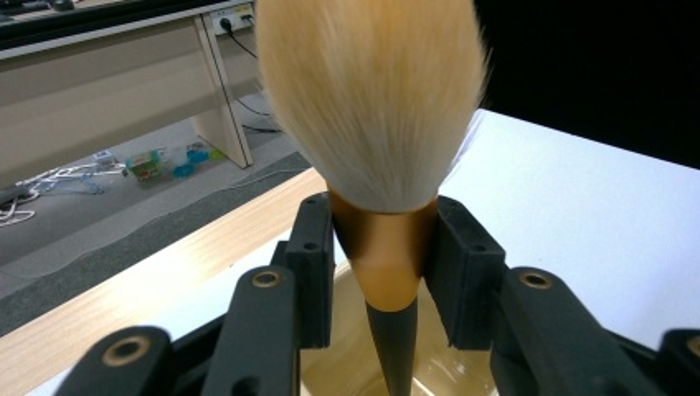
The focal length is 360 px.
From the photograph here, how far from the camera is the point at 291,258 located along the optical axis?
7.7cm

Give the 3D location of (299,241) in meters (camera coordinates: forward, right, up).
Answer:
(0.081, -0.011, -0.010)

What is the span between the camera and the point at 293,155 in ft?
5.895

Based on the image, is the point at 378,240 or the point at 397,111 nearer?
the point at 397,111

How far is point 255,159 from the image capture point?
180.2 cm

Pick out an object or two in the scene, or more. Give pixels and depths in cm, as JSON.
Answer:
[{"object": "ferrule", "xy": [388, 251], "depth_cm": 8.9}, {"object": "makeup brush", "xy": [372, 108], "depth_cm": 6.7}]

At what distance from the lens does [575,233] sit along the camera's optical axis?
313mm

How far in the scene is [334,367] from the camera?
0.193 meters

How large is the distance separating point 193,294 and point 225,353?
276mm

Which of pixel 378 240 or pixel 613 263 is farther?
pixel 613 263

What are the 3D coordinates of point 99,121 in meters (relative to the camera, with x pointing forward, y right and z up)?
(1.265, -0.891, 0.274)

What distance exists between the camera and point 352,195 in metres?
0.082

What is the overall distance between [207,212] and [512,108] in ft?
3.955

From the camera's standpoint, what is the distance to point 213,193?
159.0 cm

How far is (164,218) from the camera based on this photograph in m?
1.476

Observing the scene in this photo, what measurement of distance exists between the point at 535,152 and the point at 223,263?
0.366 metres

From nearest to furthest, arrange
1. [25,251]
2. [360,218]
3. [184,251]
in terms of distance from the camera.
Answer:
[360,218]
[184,251]
[25,251]

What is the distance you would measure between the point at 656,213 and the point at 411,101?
0.370m
